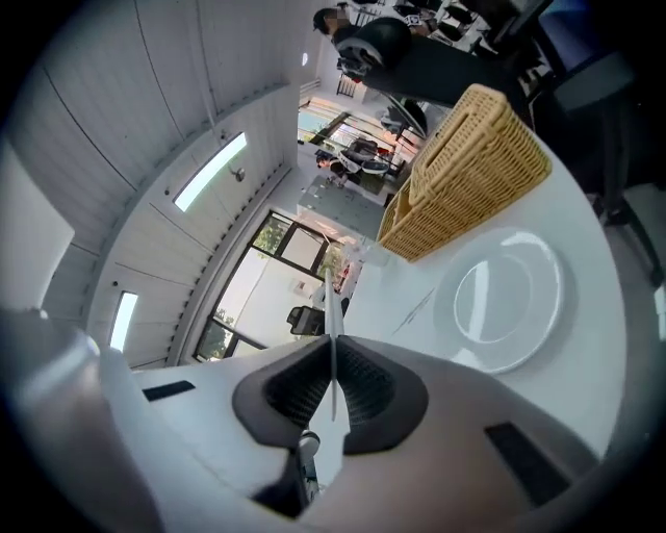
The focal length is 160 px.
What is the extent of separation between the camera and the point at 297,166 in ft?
12.675

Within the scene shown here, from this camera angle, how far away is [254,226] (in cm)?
324.4

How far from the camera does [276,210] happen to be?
3516 mm

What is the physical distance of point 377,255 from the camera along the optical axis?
18.51 inches

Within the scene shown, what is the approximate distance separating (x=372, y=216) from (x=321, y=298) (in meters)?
1.982

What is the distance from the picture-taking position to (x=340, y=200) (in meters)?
3.168

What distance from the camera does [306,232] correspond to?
364.9 centimetres

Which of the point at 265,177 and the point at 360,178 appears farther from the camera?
the point at 265,177

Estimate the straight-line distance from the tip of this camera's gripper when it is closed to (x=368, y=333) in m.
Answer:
0.319

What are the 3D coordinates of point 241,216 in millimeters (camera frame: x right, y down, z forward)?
(-2035, -977, 3020)

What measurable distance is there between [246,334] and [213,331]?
0.720 m

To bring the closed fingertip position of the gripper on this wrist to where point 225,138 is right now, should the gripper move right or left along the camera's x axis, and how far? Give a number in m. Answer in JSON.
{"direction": "left", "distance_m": 1.593}

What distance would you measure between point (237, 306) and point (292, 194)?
284.0 cm

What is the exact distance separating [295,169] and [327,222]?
81.31 inches

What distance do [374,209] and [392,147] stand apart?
230.4 cm

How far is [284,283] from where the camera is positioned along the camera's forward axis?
10.415 feet

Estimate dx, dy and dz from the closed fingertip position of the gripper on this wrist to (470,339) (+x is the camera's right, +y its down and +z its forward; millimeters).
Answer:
(153, 32, 23)

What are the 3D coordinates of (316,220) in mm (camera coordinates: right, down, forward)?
(-410, -858, 3194)

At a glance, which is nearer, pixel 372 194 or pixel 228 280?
pixel 228 280

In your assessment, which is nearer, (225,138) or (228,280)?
(225,138)

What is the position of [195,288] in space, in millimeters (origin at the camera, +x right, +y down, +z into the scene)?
(-2718, 529, 2402)

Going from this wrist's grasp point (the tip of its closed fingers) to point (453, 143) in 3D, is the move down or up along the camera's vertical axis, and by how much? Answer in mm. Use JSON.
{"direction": "up", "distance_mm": 205}

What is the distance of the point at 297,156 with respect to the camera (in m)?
3.508

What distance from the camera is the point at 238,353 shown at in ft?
8.469

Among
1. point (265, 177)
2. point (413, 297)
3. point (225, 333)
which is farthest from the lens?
point (265, 177)

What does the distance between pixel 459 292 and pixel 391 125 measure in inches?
139.13

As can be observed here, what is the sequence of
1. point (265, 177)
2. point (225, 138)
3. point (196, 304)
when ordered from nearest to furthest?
point (225, 138)
point (196, 304)
point (265, 177)
